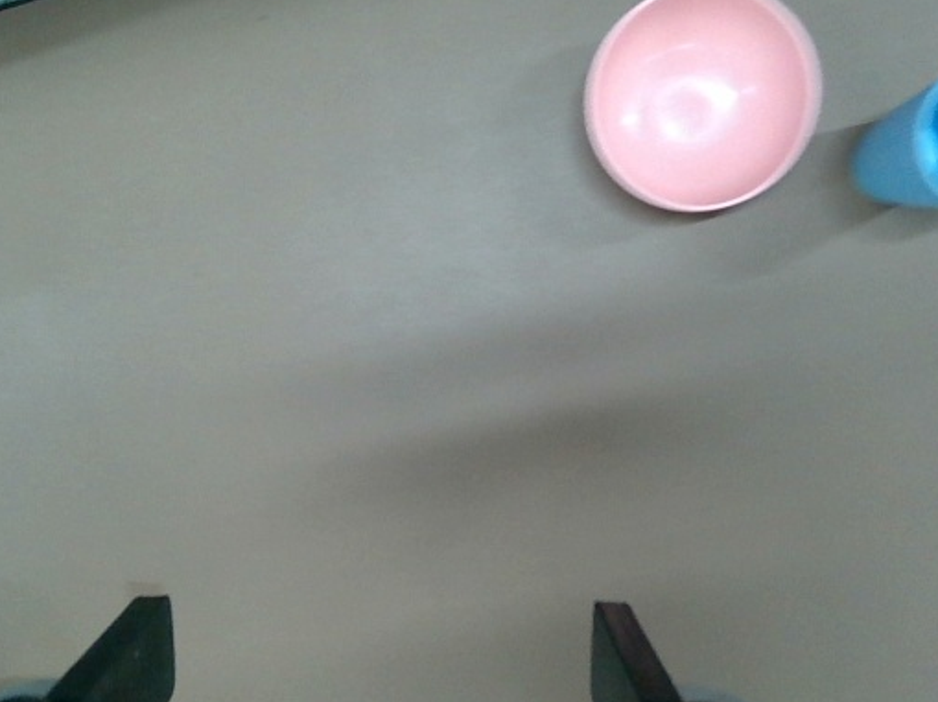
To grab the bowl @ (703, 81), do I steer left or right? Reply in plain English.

For alignment with the bowl @ (703, 81), the direction of travel is right.

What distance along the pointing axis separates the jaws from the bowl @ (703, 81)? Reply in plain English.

Looking down the gripper's axis, the fingertips are behind the bowl @ (703, 81) by 32.1 cm.

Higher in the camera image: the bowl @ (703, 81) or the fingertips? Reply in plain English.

In the camera image, the bowl @ (703, 81) appears higher than the fingertips.

